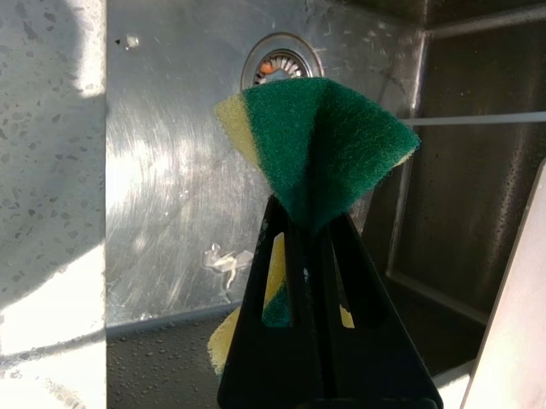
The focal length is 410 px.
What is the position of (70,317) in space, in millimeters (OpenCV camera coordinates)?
(-89, 49, 175)

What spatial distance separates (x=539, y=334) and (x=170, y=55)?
530 mm

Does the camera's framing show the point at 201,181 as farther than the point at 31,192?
Yes

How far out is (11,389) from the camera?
0.543 feet

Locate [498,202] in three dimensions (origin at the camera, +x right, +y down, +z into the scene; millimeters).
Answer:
(283, -2, 515)

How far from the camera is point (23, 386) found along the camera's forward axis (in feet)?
0.553

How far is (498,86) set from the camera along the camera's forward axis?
50.7 centimetres

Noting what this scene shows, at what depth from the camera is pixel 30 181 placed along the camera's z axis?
15.6 cm

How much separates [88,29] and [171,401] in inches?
11.92

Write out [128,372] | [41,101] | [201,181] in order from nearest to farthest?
1. [41,101]
2. [128,372]
3. [201,181]

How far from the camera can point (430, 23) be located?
55.0cm

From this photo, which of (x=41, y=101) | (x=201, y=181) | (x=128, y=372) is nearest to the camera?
(x=41, y=101)

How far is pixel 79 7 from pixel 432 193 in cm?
52.8

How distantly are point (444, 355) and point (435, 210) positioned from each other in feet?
0.685

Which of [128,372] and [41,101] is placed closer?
[41,101]

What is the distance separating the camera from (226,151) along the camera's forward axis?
457 millimetres

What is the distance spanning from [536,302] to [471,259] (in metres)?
0.098

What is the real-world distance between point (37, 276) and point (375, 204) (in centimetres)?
51.1

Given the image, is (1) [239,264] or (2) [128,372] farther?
(1) [239,264]

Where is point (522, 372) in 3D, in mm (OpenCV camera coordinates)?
(304, 205, 492)

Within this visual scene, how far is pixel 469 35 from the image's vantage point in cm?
52.9

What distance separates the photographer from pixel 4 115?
147 millimetres

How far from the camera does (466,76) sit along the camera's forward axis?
1.760 feet
